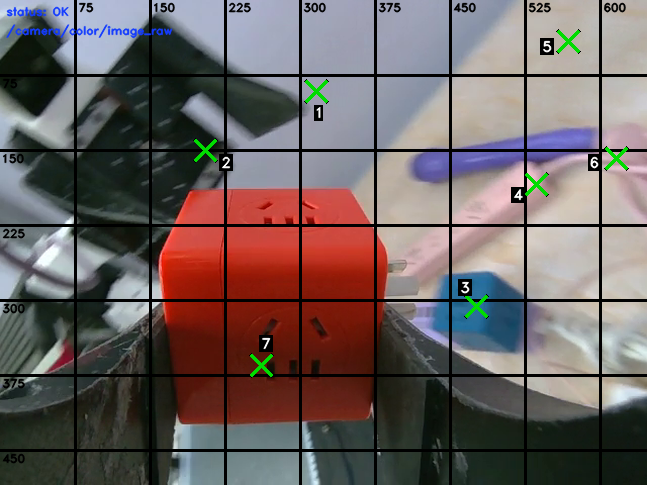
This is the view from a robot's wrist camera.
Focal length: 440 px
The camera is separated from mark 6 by 16.2 inches.
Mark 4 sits 19.0 inches from the camera.
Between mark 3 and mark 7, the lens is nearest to mark 7.
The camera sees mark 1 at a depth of 30.0 inches.
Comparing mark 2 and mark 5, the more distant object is mark 5.
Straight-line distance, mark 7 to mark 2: 8.5 inches.
